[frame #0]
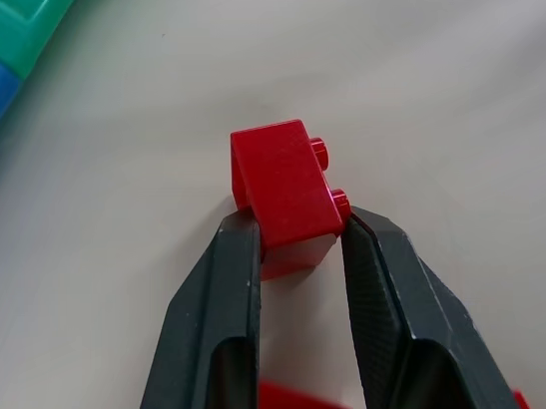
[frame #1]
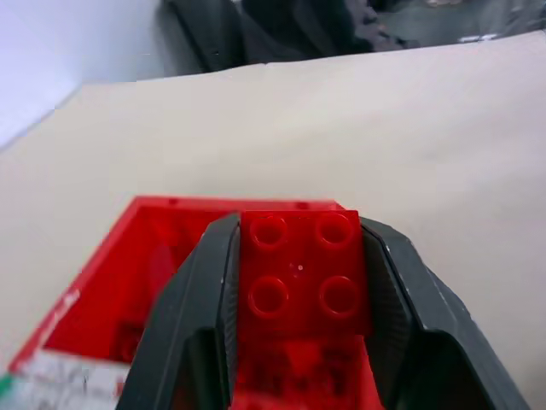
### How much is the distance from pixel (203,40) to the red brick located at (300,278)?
92.2 centimetres

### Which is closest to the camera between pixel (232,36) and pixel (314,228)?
pixel (314,228)

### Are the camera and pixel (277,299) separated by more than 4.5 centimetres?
yes

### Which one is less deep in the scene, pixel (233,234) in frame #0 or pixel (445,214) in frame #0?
pixel (233,234) in frame #0

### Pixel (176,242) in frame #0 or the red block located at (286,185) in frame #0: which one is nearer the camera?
the red block located at (286,185) in frame #0

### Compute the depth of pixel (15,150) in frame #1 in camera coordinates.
55.8 centimetres

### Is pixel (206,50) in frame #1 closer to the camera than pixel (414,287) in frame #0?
no

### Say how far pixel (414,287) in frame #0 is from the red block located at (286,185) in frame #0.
3.8 centimetres

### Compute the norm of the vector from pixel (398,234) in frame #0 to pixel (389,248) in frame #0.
0.6 centimetres

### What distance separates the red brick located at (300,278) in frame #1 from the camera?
8.4 centimetres

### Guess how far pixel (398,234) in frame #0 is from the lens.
7.7 centimetres

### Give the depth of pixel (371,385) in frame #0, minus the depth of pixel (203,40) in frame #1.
-79.6 centimetres

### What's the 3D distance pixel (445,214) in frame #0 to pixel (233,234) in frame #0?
7.2 centimetres

